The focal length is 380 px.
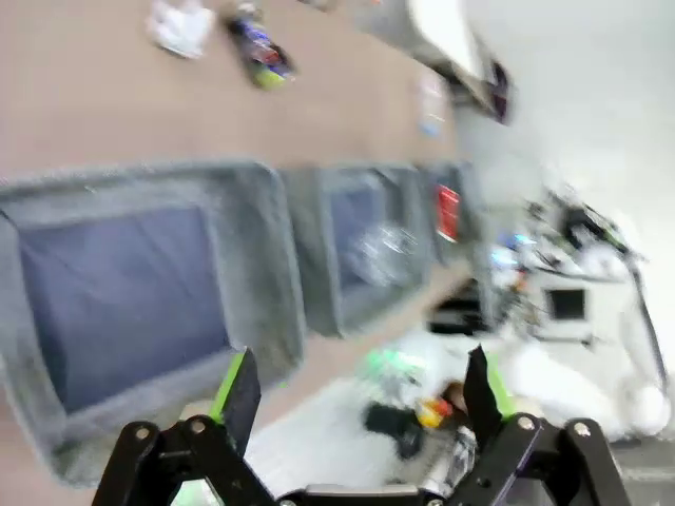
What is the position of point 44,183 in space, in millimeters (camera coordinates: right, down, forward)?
(-197, -50, 196)

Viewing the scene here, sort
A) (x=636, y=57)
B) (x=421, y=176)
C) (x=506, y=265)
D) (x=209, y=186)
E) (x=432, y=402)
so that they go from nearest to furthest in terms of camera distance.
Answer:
(x=209, y=186) → (x=421, y=176) → (x=432, y=402) → (x=506, y=265) → (x=636, y=57)

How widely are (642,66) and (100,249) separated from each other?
12.649 feet

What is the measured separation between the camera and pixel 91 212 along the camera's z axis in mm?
286

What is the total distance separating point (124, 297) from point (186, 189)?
0.13 meters

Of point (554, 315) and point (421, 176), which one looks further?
point (554, 315)

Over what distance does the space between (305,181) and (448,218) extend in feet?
1.65

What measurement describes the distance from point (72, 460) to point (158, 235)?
229 mm

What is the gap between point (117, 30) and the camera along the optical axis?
0.30m

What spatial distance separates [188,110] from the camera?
378mm

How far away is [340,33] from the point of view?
61.7cm

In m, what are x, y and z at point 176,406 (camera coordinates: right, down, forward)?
(-0.167, 0.149, 0.345)

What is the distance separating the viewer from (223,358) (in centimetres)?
40.2

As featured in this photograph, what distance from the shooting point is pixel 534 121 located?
10.005 ft

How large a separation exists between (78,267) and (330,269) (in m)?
0.27

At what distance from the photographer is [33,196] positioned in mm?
231

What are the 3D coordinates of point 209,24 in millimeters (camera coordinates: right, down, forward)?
(-163, -291, 392)

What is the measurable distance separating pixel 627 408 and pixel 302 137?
87.7cm

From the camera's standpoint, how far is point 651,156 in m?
2.43

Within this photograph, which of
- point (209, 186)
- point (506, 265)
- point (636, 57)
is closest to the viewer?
point (209, 186)

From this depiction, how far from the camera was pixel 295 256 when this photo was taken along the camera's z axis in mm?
470

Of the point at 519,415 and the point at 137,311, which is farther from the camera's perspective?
the point at 137,311

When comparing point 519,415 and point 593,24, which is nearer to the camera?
point 519,415
